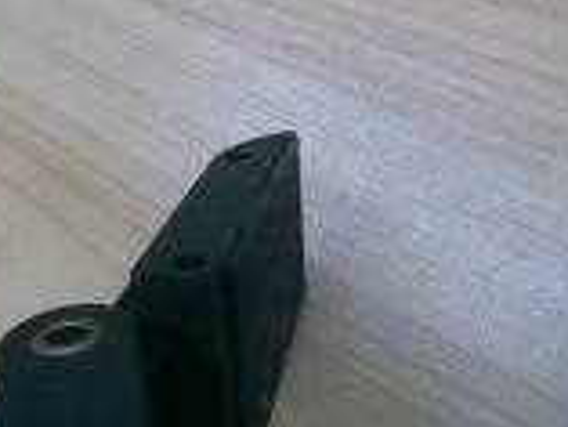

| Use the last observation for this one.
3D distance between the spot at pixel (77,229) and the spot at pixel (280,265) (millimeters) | 44 |
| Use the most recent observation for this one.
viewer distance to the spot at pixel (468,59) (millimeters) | 122 |
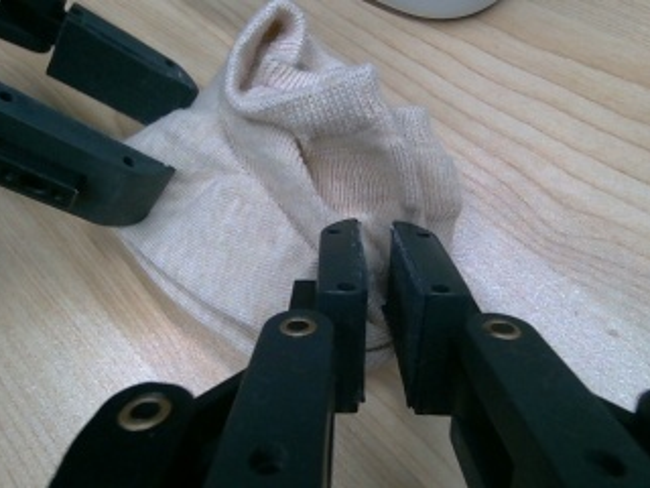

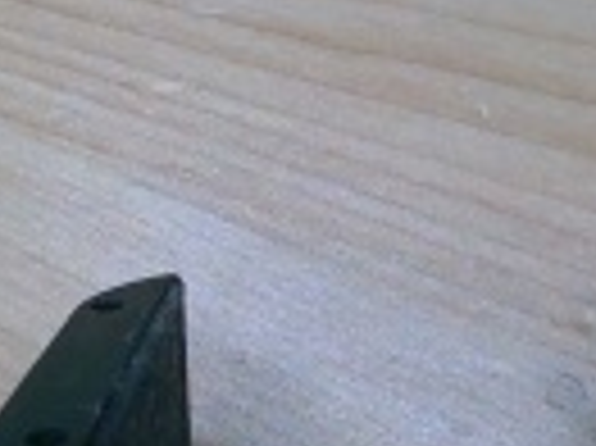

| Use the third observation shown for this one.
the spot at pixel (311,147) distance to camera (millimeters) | 131 |
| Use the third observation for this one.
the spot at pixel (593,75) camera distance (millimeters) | 136 |
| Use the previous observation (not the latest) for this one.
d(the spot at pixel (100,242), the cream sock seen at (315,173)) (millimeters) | 78 |
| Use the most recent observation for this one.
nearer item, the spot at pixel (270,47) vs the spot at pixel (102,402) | spot at pixel (102,402) |
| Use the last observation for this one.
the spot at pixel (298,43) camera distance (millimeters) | 141 |
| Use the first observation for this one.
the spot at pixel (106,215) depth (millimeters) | 119 |
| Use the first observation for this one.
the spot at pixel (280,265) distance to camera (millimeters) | 84 |
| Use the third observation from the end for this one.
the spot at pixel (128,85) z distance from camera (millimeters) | 129 |
